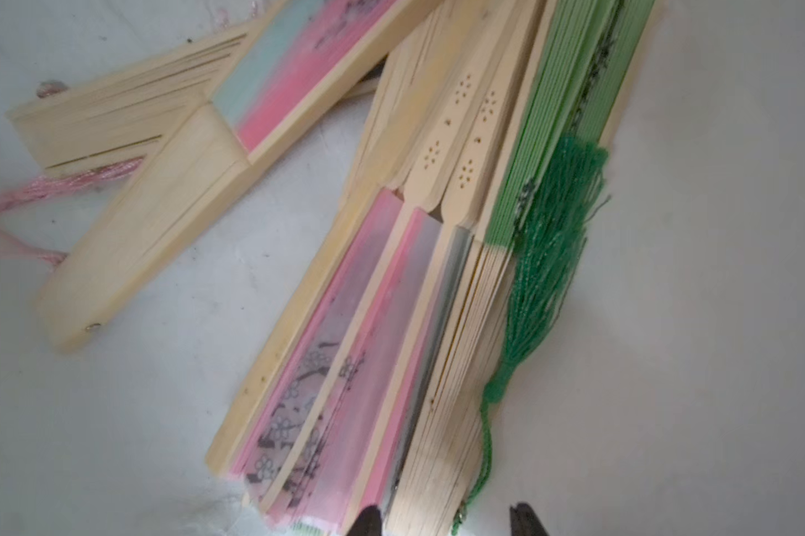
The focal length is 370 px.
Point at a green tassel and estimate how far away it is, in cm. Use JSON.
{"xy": [551, 229], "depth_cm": 11.9}
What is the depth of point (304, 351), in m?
0.126
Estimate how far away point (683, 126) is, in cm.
15.1
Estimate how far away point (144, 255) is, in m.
0.134
